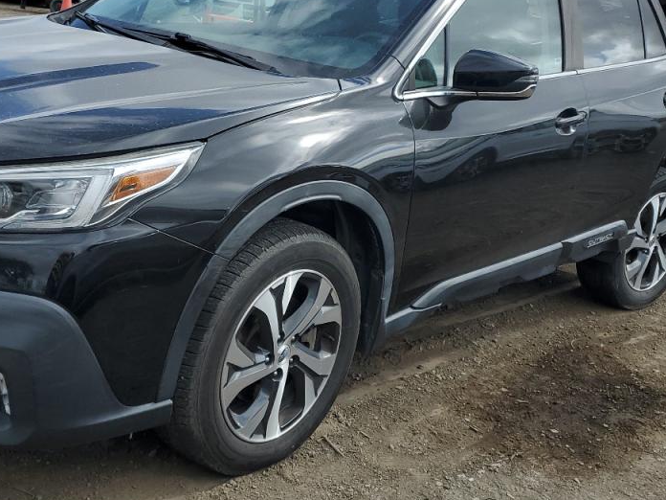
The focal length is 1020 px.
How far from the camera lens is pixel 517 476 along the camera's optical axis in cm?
382

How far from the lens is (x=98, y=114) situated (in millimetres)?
2960

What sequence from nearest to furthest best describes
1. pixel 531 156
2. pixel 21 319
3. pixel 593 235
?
pixel 21 319
pixel 531 156
pixel 593 235

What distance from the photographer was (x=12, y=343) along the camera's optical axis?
272 centimetres

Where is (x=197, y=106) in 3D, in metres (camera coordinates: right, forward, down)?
(-0.42, 3.10, -0.44)

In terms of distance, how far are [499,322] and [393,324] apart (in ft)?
5.30

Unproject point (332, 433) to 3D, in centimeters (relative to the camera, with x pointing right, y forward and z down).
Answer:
(0, 392, 70)

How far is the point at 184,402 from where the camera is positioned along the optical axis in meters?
3.12

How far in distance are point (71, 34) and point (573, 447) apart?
8.52ft

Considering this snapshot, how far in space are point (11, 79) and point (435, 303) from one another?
186 cm

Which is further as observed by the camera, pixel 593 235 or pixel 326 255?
pixel 593 235

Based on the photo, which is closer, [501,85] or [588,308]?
[501,85]

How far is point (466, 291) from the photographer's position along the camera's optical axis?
4.26 metres

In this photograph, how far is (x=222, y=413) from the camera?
3250 millimetres

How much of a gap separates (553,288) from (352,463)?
106 inches

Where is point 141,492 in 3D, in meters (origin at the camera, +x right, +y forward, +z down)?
(-0.63, 3.34, 0.80)

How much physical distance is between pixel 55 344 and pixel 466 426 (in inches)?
76.9

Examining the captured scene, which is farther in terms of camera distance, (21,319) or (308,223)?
(308,223)

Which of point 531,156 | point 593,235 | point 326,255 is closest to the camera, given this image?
point 326,255

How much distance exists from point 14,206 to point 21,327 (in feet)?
1.09

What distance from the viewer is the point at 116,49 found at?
12.2 ft

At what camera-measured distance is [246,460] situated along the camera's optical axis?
135 inches

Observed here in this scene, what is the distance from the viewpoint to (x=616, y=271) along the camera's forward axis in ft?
18.3
